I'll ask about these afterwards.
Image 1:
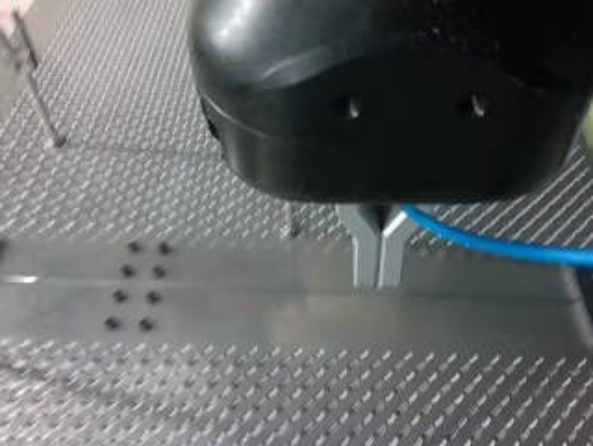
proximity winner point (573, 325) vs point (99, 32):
Point (573, 325).
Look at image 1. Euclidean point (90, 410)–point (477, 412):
322 mm.
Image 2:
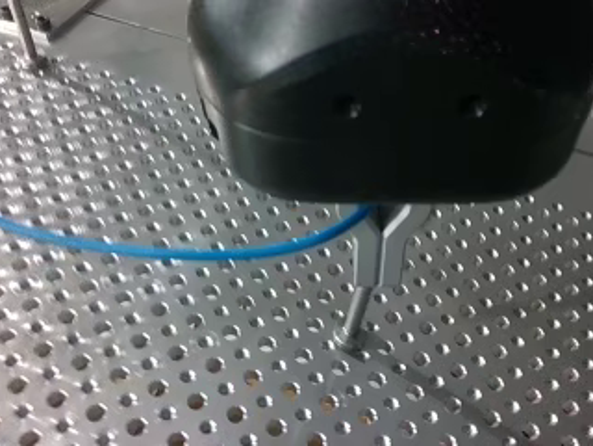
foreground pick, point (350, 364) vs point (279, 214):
Point (350, 364).
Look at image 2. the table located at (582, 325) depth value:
316 mm.
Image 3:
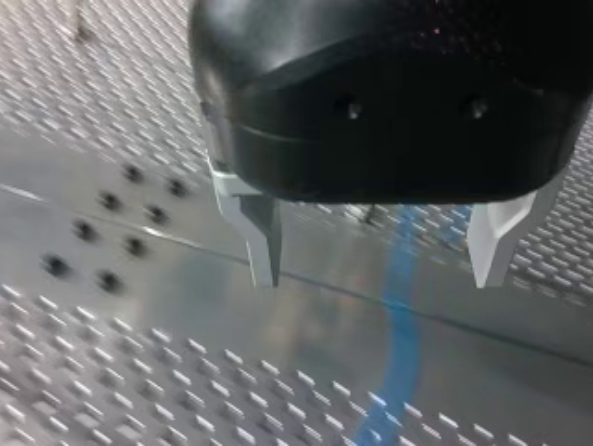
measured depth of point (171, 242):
349 mm.
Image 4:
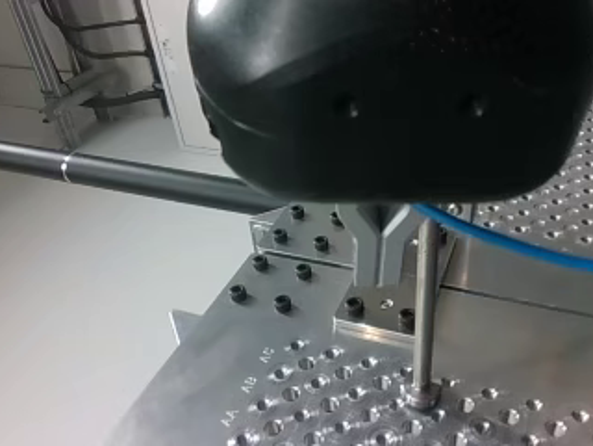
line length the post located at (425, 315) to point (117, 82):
2184 mm.
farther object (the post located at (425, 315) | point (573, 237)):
Point (573, 237).
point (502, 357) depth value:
278 mm.
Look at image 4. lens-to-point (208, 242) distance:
1598 mm.
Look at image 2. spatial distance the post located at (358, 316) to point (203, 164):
160 mm.
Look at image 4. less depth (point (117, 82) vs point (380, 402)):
Point (380, 402).
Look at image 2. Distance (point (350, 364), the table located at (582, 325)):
141 mm.
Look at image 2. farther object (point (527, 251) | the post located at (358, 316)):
Point (527, 251).
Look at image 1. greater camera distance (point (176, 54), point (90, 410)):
Point (176, 54).
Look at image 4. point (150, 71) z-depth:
2123 mm.
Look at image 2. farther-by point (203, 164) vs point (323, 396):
101 mm.
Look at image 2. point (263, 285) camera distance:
317 mm.
